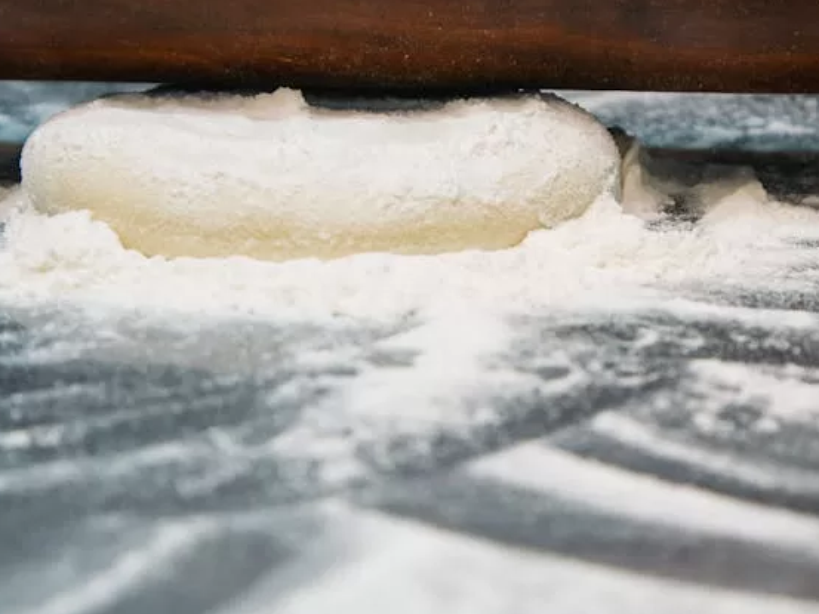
[request] How far is the surface at <375, 141> from where the picture was taken, in cm? Number only.
[reply] 52.6
[request] depth from camera for the round dough at <322, 173>
(Unit: cm) Number only.
[reply] 51.7
[request] Check whether the distance from the camera to the surface at <33, 54> is below 20cm. (yes/no)
[reply] No
[request] i need the depth for the surface at <191, 420>
(Unit: cm) Number only.
[reply] 43.6
